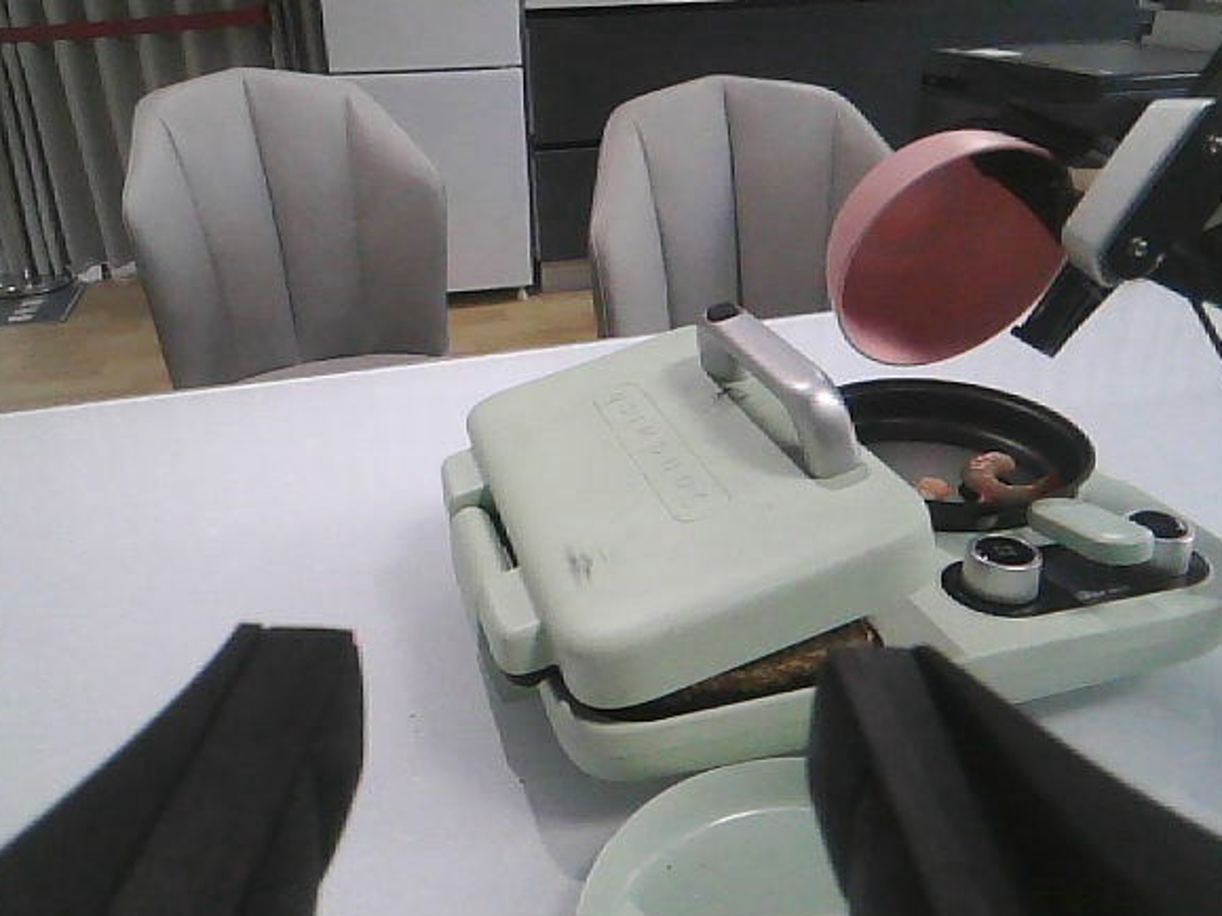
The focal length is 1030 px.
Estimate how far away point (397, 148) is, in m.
1.673
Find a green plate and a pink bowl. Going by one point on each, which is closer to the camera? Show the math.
Green plate: pixel (712, 908), depth ≈ 39.8 cm
Pink bowl: pixel (938, 254), depth ≈ 54.5 cm
Compare the depths: 39.8 < 54.5
Answer: green plate
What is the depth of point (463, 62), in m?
3.170
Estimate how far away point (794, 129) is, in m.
1.447
